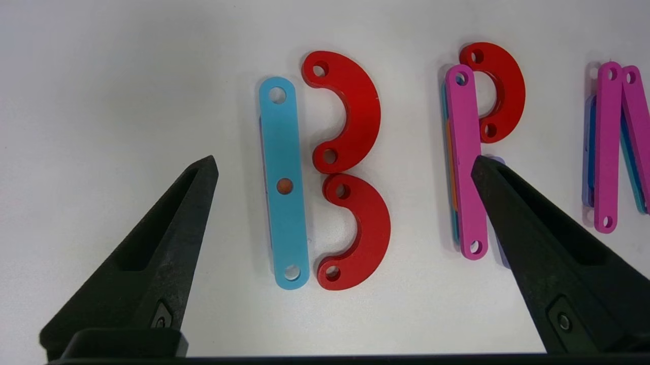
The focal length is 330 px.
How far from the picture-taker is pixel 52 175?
0.539ft

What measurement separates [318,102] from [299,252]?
90 millimetres

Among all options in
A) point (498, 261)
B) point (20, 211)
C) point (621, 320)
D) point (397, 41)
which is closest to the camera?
point (621, 320)

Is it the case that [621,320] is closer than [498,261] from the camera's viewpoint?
Yes

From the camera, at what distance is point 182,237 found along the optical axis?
0.09 meters

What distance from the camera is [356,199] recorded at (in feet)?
0.66

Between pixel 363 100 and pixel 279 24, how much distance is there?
2.60 inches

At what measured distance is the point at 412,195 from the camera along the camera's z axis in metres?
0.22

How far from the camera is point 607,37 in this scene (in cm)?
25.7

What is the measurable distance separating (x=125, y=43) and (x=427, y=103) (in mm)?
182

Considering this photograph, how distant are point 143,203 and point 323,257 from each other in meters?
0.11

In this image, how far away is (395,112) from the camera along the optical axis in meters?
0.21

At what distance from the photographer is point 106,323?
0.06 m

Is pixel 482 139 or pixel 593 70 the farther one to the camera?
pixel 593 70

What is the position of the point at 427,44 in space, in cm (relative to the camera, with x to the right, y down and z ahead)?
(7.0, -9.0, 21.6)

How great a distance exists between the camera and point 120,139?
0.563ft

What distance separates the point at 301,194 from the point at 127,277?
0.401ft

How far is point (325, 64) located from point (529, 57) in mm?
159

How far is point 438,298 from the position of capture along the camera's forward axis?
22.8cm

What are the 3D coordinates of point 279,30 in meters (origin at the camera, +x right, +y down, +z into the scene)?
(-0.025, -0.088, 0.190)

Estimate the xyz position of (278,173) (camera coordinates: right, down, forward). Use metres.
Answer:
(-0.024, -0.004, 0.183)

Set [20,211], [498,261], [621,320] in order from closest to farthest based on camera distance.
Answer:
[621,320]
[20,211]
[498,261]

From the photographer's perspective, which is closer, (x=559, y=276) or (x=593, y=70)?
(x=559, y=276)
